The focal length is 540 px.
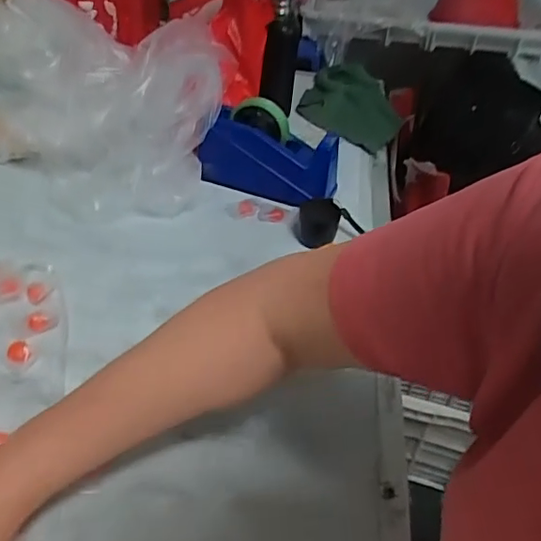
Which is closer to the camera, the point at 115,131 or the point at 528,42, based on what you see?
the point at 115,131

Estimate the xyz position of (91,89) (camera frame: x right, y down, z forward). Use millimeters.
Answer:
(-263, -265, 798)

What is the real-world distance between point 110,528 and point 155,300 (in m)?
0.269

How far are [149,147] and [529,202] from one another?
0.563m

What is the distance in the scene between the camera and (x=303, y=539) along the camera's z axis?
424 millimetres

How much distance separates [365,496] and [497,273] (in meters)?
0.272

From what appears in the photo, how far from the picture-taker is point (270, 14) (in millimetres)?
852

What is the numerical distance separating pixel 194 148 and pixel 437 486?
0.865 m

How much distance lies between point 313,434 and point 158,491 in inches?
5.68

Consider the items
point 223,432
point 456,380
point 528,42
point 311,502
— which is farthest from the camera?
point 528,42

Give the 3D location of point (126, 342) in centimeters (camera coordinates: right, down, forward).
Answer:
(-15.6, 7.8, 58.8)

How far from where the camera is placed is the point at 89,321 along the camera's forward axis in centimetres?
58.8

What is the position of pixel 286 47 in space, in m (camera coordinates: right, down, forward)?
(0.028, -0.377, 0.918)

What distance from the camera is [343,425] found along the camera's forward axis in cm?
49.7

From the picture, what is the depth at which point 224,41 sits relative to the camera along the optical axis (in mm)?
816

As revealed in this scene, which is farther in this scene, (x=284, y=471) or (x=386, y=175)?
(x=386, y=175)

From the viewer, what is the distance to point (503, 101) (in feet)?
2.801

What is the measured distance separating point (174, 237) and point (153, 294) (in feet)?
0.353

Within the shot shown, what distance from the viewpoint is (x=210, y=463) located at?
1.560 ft

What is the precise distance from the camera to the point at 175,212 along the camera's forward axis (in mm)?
731

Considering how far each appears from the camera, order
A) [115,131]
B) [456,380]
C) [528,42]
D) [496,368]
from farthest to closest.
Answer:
1. [528,42]
2. [115,131]
3. [456,380]
4. [496,368]

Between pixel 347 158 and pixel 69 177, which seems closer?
pixel 69 177

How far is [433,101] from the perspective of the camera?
3.217 feet
